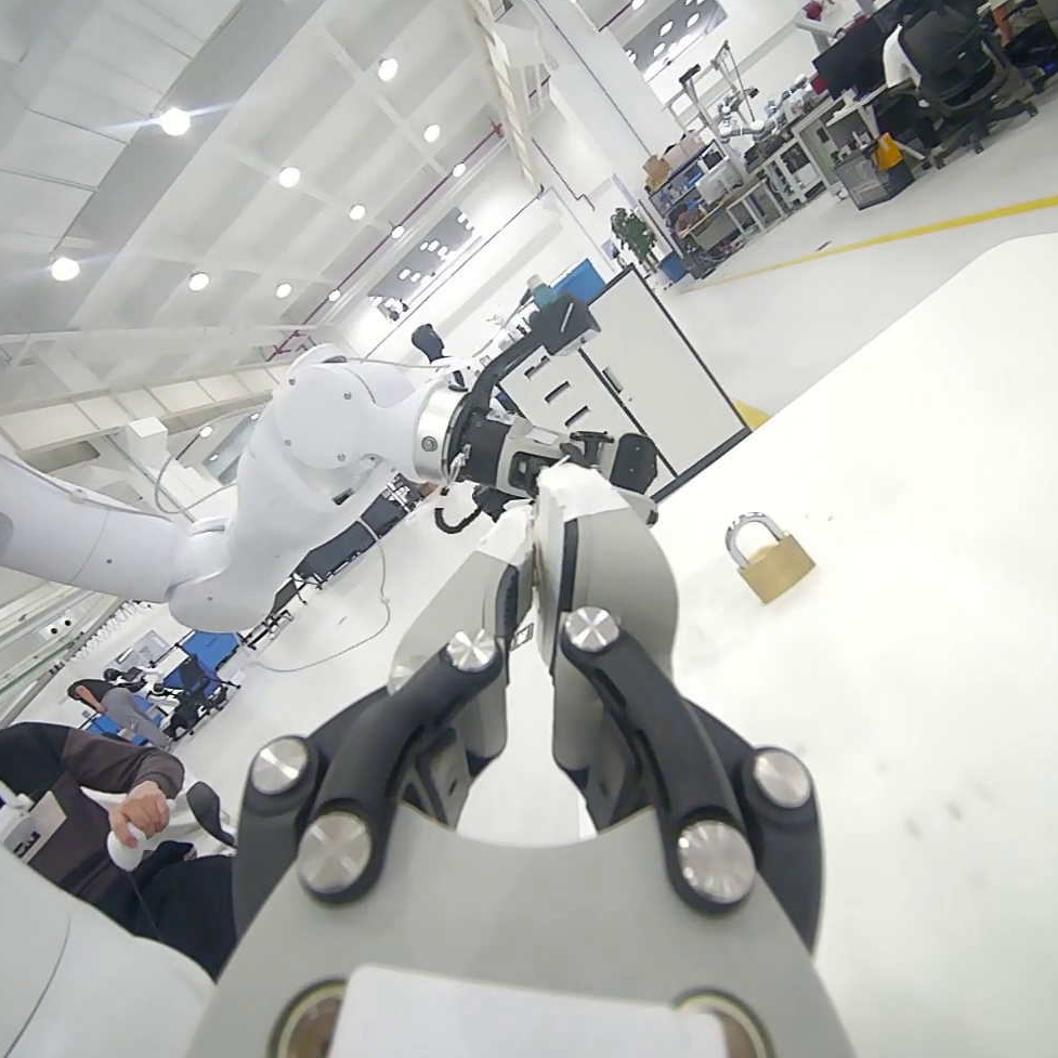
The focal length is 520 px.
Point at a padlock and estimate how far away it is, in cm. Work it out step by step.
Pixel: (780, 563)
Edge pixels: (740, 572), (787, 535)
Apparent size = √((787 − 740)² + (572 − 535)²) = 60 px
Real size ≈ 4.3 cm
Distance = focal length × real size ÷ apparent size = 520 × 4.3 ÷ 60 = 37.3 cm
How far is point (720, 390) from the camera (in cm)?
232.2
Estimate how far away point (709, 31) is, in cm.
538.3
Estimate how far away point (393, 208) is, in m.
6.194
